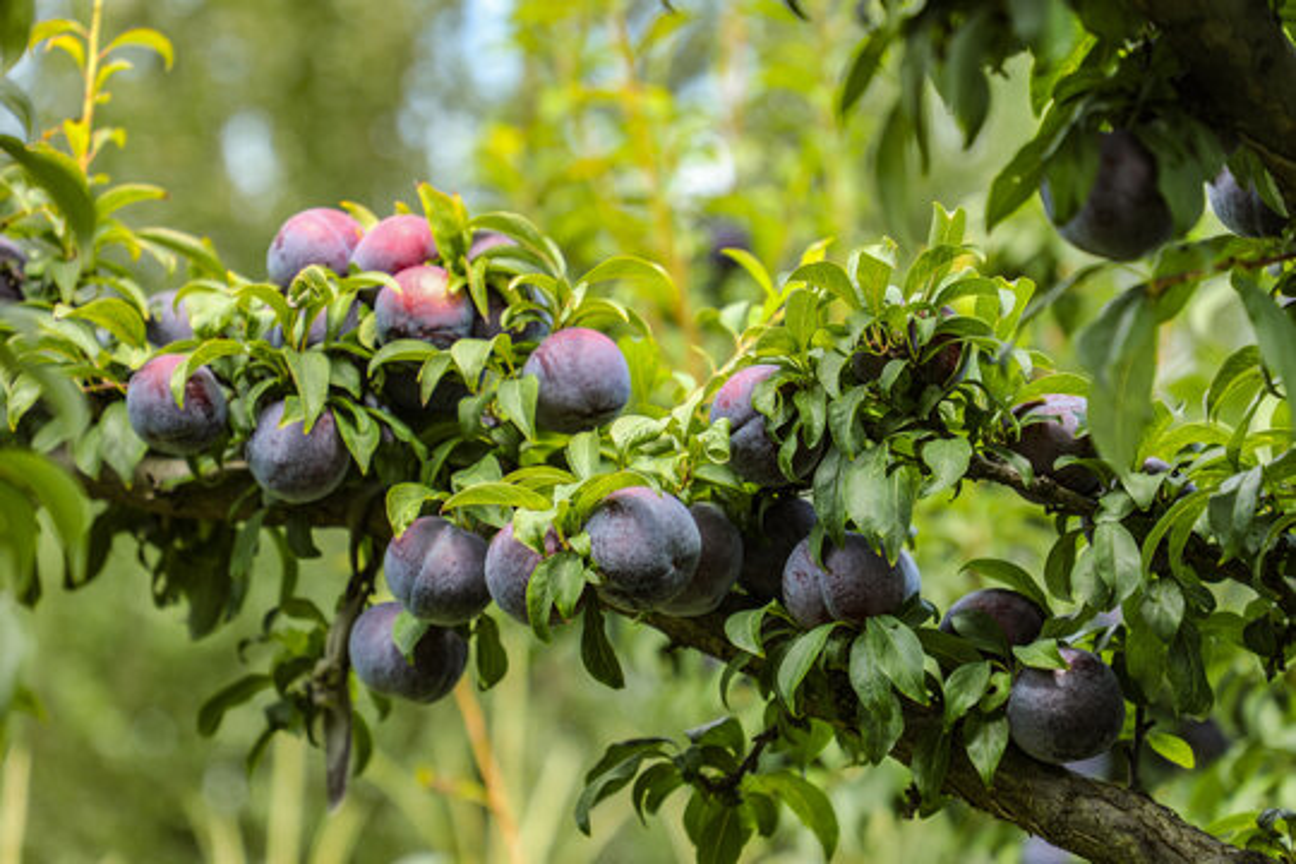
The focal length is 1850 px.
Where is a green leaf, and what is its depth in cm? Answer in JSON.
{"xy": [1122, 375], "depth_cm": 67.6}
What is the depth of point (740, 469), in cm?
88.9
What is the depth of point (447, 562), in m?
0.909
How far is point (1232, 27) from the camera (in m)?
0.672
